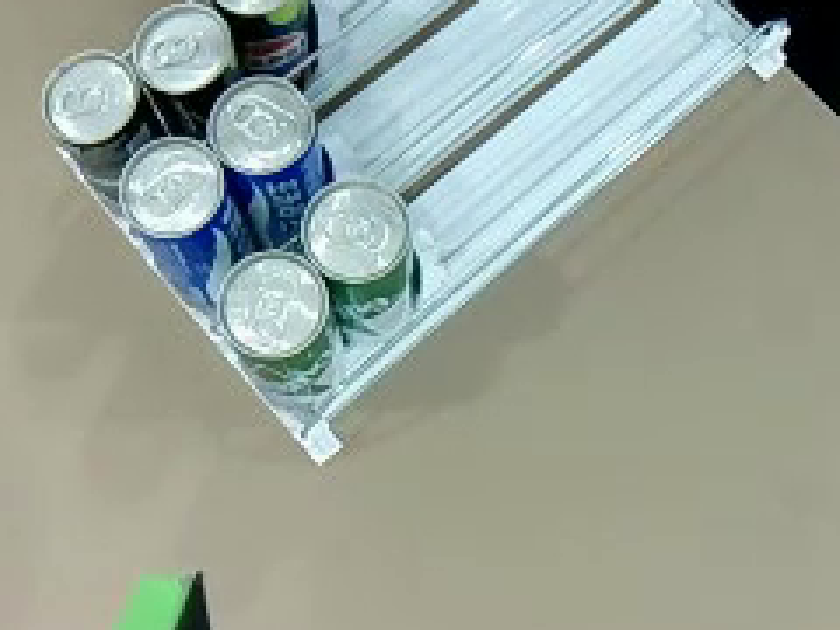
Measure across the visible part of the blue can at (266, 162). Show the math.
Real size ≈ 4.5 cm
Edge pixels: (229, 178), (316, 141)
Size in the image = sqrt((316 - 229)^2 + (178 - 141)^2) = 95 px
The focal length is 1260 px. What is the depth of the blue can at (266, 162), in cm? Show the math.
Depth = focal length * real size / size in the image = 1260 * 4.5 / 95 = 59.7 cm
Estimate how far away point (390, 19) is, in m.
0.767
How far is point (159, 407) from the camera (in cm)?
69.6
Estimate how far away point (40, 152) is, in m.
0.735
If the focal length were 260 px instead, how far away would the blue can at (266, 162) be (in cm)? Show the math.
Depth = focal length * real size / size in the image = 260 * 4.5 / 95 = 12.3 cm
